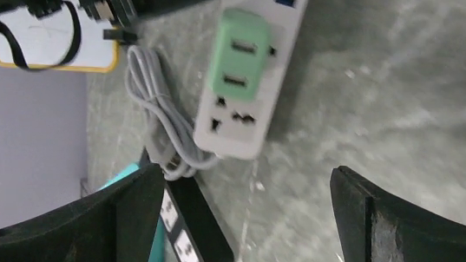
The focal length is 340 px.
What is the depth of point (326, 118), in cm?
22.2
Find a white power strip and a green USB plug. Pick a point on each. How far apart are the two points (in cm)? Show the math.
White power strip: at (232, 127), depth: about 23.7 cm
Green USB plug: at (241, 47), depth: about 17.1 cm
Difference in the image plane: about 4.2 cm
Depth difference = 23.7 - 17.1 = 6.6 cm
Straight-line distance = sqrt(difference in the image plane^2 + depth difference^2) = sqrt(4.2^2 + 6.6^2) = 7.8 cm
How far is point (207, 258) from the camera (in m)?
0.304
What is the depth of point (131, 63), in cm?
39.0
